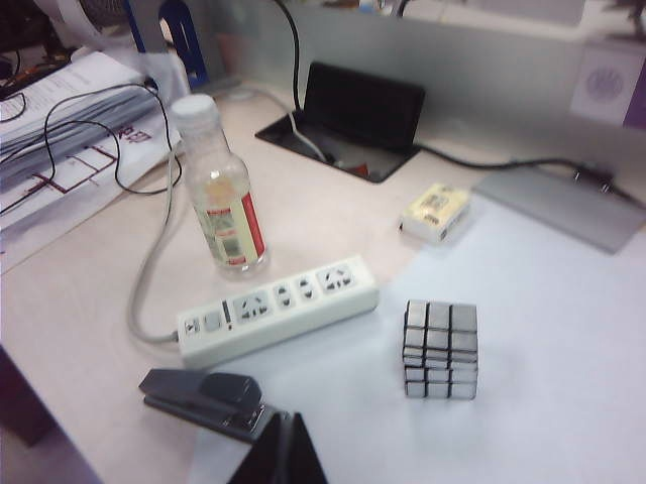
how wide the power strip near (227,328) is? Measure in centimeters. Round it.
The power strip near (227,328) measures 6 centimeters across.
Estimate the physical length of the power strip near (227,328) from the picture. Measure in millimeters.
A ruler laid along the power strip near (227,328) would read about 194 millimeters.
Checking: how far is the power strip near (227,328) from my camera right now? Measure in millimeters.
Measured from the camera, the power strip near (227,328) is 434 millimeters away.
